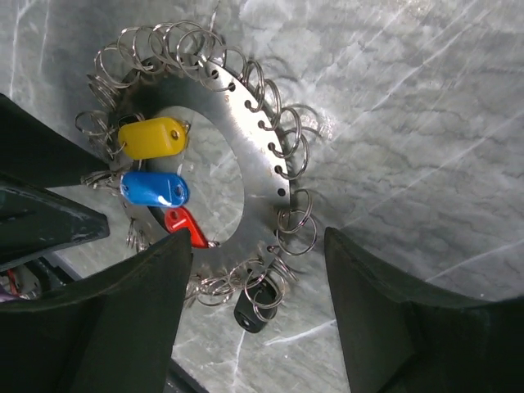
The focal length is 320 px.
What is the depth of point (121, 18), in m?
0.176
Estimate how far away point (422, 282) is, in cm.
8.4
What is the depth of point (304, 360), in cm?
20.0
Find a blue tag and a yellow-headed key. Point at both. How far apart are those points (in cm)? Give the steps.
Blue tag: pixel (150, 188), depth ≈ 19.9 cm
Yellow-headed key: pixel (160, 137), depth ≈ 18.1 cm
Offset in the image plane ≈ 3.1 cm
Depth offset = 19.9 - 18.1 = 1.8 cm
Straight-line distance = sqrt(offset in the image plane^2 + depth offset^2) = sqrt(3.1^2 + 1.8^2) = 3.6 cm
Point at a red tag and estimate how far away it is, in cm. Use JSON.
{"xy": [177, 219], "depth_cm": 20.7}
